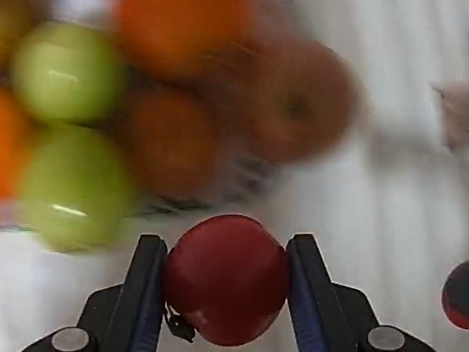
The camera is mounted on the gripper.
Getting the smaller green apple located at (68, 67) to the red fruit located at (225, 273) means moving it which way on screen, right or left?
right
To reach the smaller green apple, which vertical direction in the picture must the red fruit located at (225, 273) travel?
up
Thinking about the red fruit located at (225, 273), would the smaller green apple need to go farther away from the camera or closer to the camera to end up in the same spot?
closer
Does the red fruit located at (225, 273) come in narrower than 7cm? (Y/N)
Y
